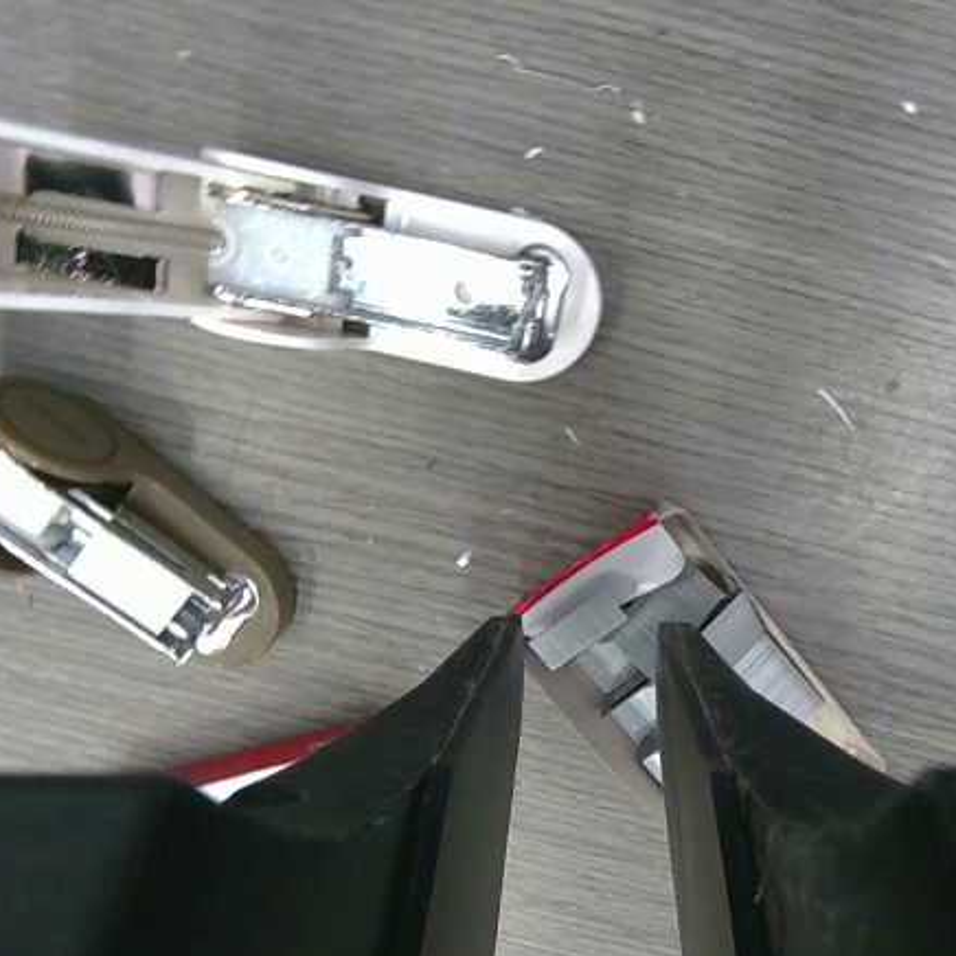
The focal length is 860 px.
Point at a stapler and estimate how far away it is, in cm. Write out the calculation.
Location: (29, 481)
Edges: (58, 583), (128, 432)
Span in the image = sqrt((128 - 58)**2 + (583 - 432)**2) = 166 px
Actual span ~ 3.0 cm
Depth = focal length * actual span / span in the image = 860 * 3.0 / 166 = 15.5 cm
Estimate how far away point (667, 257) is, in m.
0.151
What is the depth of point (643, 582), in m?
0.160
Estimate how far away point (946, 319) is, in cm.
15.2
